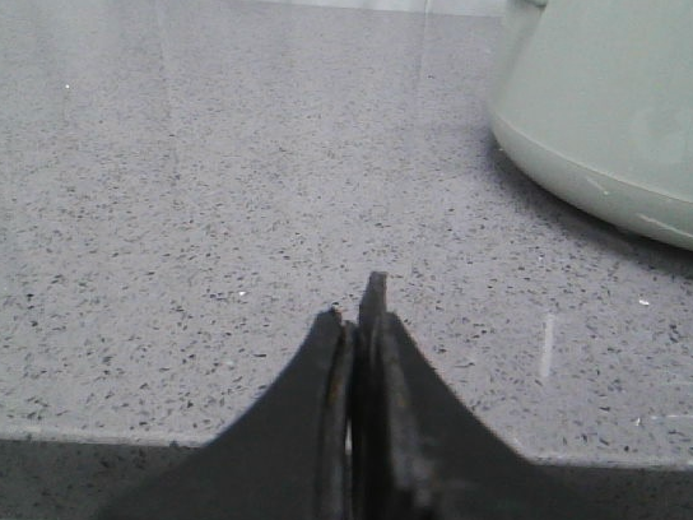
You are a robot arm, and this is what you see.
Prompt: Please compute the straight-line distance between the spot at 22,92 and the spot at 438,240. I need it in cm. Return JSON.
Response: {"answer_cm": 31.4}

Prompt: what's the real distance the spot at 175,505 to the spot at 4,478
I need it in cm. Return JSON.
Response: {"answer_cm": 16.1}

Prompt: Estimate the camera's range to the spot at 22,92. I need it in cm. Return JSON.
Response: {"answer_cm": 42.3}

